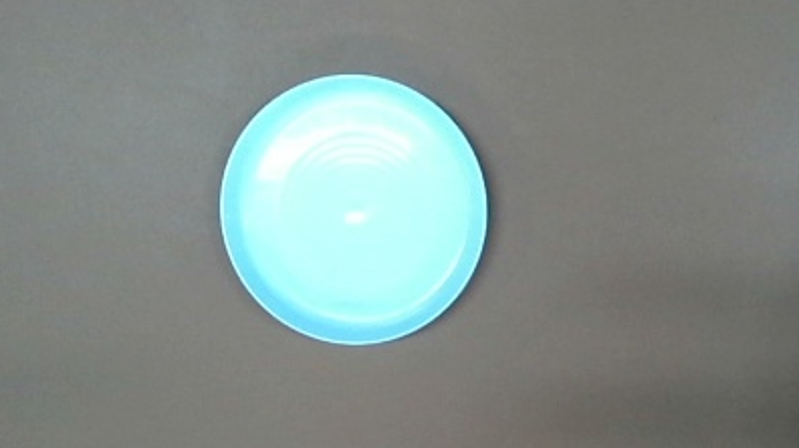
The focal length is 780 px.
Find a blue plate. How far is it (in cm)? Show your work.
Location: (356, 196)
Opposite edges: (353, 75), (353, 344)
Size in pixels = 344 - 75 = 269 px
Actual size ≈ 18.6 cm
Distance from the camera = focal length × actual size / size in pixels = 780 × 18.6 / 269 = 53.9 cm
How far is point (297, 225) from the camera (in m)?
0.55
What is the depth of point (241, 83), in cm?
54.6
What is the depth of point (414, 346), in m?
0.57
